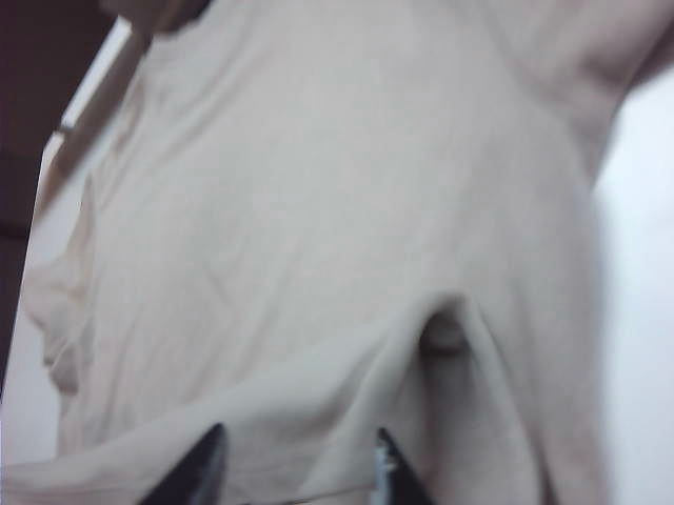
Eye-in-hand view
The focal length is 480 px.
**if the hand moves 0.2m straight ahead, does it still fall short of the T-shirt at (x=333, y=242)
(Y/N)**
N

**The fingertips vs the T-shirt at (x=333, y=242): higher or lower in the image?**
lower

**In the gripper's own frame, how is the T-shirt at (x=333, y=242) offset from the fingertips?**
right by 0.001m, down by 0.036m and forward by 0.137m

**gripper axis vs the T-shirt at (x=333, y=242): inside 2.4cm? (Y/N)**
N

